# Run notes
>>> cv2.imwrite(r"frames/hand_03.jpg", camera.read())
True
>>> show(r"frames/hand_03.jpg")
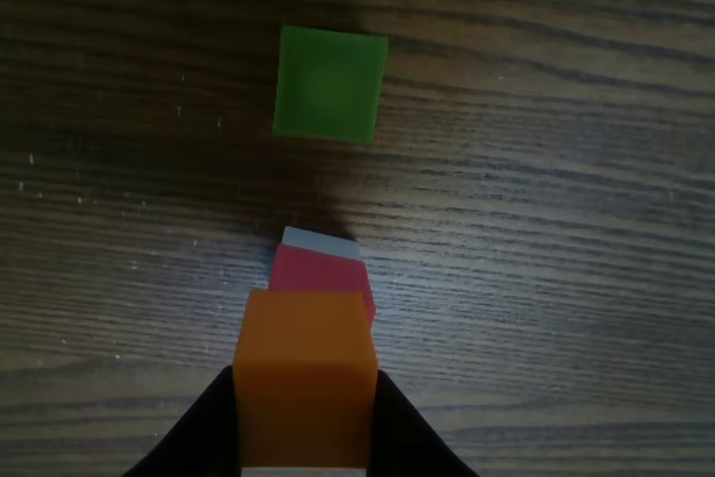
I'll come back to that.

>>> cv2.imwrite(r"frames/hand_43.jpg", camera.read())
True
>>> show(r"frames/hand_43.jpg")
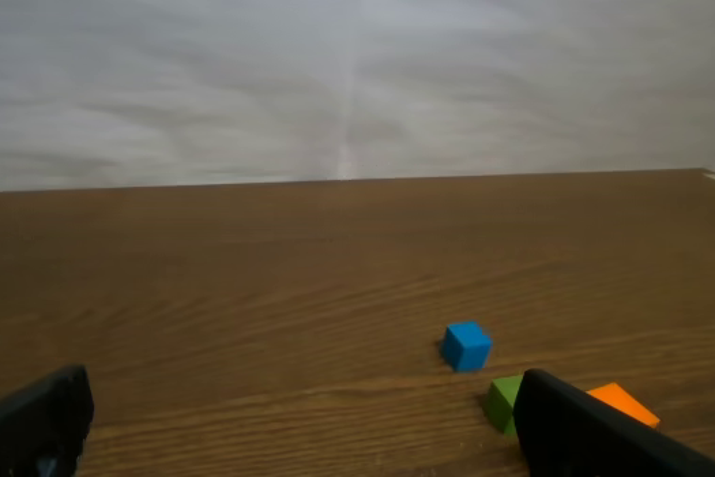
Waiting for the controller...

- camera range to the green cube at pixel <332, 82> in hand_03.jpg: 10.9 centimetres
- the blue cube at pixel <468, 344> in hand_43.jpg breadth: 3.9 centimetres
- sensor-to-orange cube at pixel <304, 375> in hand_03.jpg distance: 8.1 centimetres
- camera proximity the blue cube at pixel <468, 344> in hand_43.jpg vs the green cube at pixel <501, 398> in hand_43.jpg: the green cube
